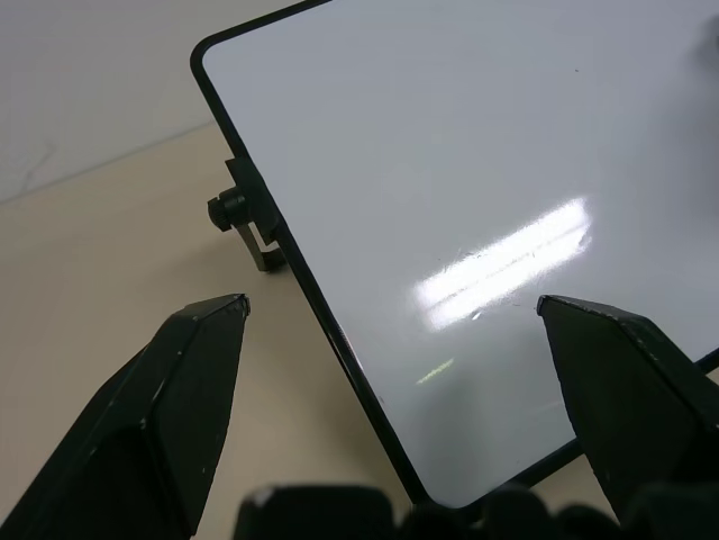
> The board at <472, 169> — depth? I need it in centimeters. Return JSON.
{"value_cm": 15.6}
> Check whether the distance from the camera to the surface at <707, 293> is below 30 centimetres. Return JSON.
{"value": true}
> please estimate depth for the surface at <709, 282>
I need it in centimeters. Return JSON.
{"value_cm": 14.2}
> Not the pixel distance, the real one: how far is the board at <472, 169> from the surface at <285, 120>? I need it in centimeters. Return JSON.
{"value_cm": 7.0}
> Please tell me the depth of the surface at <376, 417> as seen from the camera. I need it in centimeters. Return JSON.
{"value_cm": 13.1}
